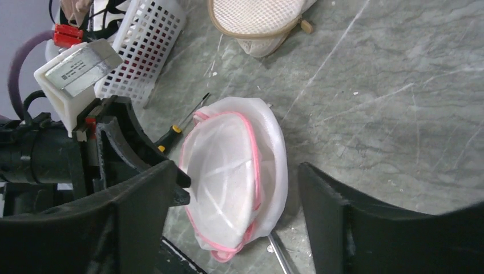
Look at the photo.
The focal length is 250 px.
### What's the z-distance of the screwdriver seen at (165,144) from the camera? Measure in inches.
Approx. 15.0 in

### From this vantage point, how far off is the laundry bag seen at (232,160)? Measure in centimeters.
Approx. 23.4 cm

